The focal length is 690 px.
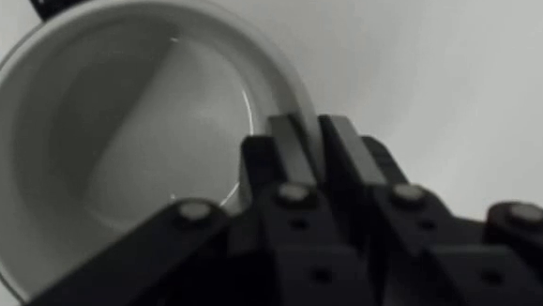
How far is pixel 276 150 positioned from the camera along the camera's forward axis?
0.158m

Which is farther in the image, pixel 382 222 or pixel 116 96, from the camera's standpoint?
pixel 116 96

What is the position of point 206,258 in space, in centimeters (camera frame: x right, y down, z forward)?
(-1.1, 1.7, 11.6)

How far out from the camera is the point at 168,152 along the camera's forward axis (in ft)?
0.720

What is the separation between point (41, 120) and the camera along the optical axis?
194mm

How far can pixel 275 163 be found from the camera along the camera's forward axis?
0.509 feet

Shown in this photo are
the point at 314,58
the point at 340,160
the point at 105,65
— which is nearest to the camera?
the point at 340,160

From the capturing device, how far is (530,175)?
10.83 inches

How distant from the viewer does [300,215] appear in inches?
5.00

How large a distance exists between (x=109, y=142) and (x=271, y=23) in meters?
0.081

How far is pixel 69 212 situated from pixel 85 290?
107 mm

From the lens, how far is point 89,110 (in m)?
0.208

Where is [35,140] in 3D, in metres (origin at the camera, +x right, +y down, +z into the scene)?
(-0.068, -0.003, 0.192)

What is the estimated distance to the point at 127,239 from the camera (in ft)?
0.376

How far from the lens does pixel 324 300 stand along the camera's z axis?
0.321 feet

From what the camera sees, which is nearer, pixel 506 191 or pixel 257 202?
pixel 257 202

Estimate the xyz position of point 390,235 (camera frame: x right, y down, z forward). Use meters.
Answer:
(0.020, 0.014, 0.124)

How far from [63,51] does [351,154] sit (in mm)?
91

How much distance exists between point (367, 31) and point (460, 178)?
6.6 cm

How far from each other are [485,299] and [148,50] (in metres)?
0.136

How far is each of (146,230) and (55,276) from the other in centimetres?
7.2

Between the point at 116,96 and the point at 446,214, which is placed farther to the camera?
the point at 116,96

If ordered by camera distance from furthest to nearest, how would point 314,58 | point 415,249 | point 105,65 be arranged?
point 314,58, point 105,65, point 415,249
